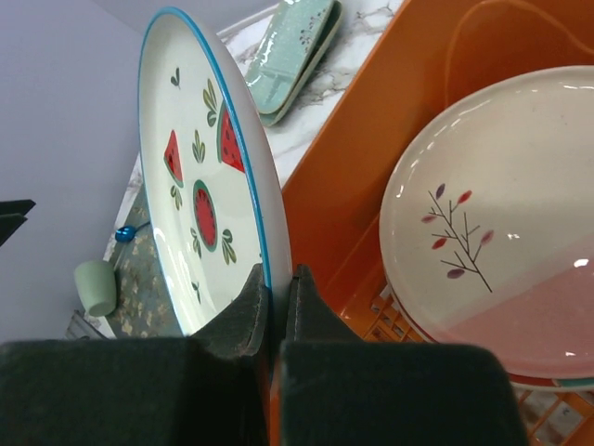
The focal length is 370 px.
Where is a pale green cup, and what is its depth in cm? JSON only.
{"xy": [94, 274], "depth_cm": 76.3}
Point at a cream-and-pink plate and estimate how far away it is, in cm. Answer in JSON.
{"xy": [487, 216], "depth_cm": 26.1}
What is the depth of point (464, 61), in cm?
28.9
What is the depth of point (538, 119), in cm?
25.4
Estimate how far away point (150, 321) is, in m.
0.659
